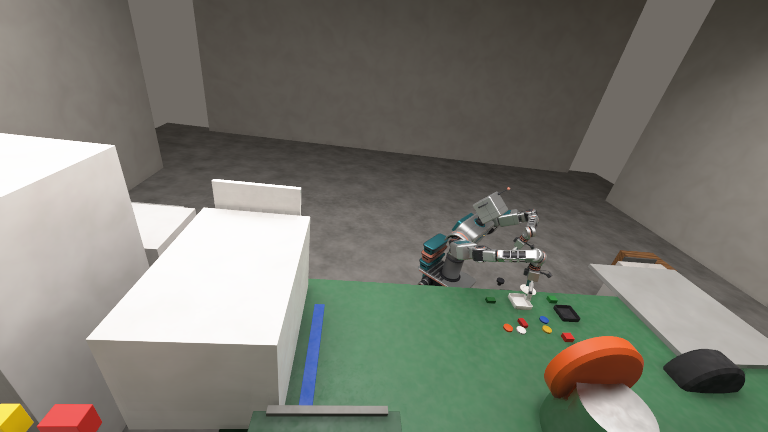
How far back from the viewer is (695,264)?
4911 mm

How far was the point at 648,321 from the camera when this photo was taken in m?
2.261

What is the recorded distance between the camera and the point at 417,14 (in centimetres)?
627.4

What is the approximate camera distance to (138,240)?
1.939 m

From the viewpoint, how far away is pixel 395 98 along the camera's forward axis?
7.047 m

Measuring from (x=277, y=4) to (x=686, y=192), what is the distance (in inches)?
318.75

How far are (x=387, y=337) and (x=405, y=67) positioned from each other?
20.649 ft

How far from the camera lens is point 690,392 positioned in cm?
182.5

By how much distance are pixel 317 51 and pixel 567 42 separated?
17.607 ft

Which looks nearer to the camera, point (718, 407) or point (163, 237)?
point (718, 407)

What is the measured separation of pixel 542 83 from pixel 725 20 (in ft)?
9.274

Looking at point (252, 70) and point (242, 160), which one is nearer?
point (242, 160)

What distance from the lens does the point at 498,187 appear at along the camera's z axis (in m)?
6.613

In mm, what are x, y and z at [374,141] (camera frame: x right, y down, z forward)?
(-229, -1795, 7504)

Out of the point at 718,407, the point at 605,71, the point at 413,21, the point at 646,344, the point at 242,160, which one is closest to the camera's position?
the point at 718,407

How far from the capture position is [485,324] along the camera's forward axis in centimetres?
205.8

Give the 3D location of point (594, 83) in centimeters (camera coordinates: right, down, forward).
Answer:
(487.3, -306.7, 721.0)

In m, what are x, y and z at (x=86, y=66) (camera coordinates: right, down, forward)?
(-3.355, -1.686, 3.513)

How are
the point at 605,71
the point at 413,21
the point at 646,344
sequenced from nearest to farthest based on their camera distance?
the point at 646,344 < the point at 413,21 < the point at 605,71

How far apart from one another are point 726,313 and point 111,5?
702.3cm

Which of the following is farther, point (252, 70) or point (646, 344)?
point (252, 70)

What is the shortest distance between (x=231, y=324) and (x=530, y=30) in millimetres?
7833

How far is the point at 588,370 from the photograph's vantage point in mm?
1407
